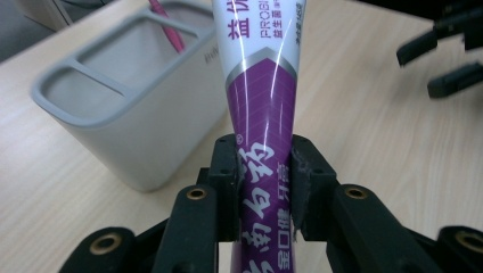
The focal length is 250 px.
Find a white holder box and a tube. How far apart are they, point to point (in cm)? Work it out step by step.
White holder box: pixel (131, 93), depth ≈ 15.7 cm
Tube: pixel (259, 24), depth ≈ 8.0 cm
Offset across the image ≈ 7.6 cm
Depth offset = 15.7 − 8.0 = 7.7 cm
Straight-line distance = √(offset across the image² + depth offset²) = √(7.6² + 7.7²) = 10.8 cm
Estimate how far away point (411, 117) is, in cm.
29.3
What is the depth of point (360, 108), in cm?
30.1
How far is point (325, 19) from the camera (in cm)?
41.5
